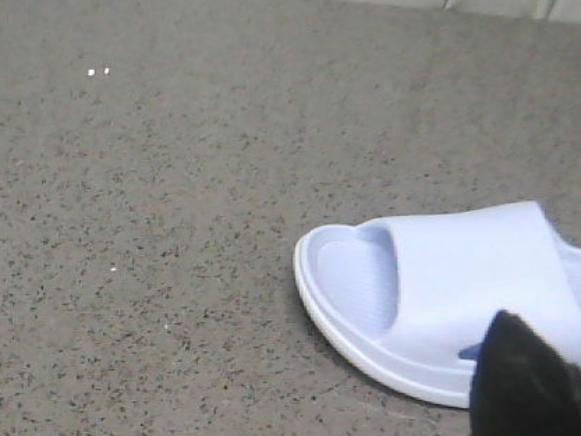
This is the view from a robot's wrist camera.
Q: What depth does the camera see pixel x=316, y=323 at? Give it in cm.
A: 33.1 cm
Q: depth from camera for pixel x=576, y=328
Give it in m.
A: 0.306 m
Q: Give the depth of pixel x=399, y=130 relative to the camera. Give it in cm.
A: 50.0 cm
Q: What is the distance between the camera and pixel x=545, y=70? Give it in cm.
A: 60.1 cm
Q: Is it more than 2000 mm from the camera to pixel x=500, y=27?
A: no
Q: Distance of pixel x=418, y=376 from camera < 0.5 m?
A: yes
